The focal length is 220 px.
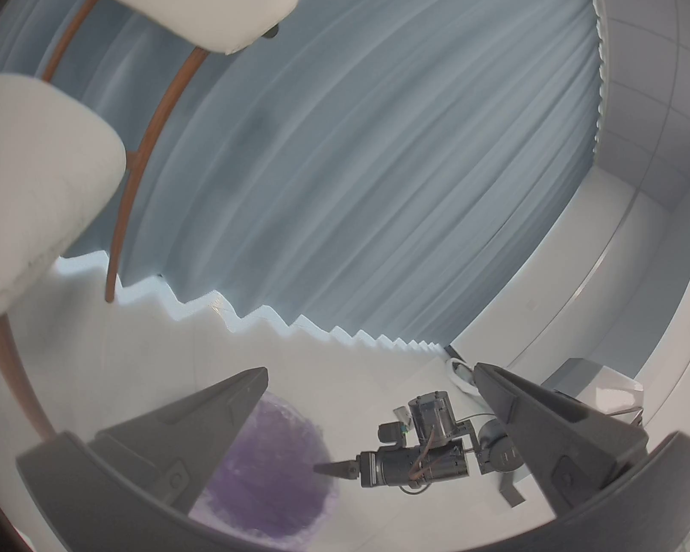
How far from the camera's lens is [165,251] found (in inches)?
20.12

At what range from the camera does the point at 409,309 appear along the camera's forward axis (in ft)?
4.13

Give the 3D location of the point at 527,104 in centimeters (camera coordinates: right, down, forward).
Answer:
(81.4, -77.1, 62.5)

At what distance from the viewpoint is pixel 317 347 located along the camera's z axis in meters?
0.96

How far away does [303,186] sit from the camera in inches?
23.92

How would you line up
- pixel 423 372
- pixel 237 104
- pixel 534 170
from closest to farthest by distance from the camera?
pixel 237 104 → pixel 534 170 → pixel 423 372

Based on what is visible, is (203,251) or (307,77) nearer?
(307,77)

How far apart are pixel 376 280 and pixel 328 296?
0.22 metres

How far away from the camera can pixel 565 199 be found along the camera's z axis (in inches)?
55.56

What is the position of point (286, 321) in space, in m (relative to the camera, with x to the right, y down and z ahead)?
(-0.248, 0.196, 0.930)

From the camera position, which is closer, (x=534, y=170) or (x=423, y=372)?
(x=534, y=170)

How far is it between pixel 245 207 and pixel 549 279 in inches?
97.54

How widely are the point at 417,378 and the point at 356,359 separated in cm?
50.4

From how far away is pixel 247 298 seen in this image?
767 millimetres

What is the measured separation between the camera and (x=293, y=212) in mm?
655

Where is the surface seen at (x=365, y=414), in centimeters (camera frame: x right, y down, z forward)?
(7.2, 54.2, 78.7)

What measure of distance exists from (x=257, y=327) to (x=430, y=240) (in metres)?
0.81

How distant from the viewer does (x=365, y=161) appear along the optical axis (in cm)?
59.0

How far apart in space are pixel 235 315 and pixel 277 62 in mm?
781

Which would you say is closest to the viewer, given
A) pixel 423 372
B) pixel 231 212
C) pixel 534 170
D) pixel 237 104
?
pixel 237 104

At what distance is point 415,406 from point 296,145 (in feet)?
1.96

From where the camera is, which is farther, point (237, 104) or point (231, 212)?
point (231, 212)

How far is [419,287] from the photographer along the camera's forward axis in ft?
3.78
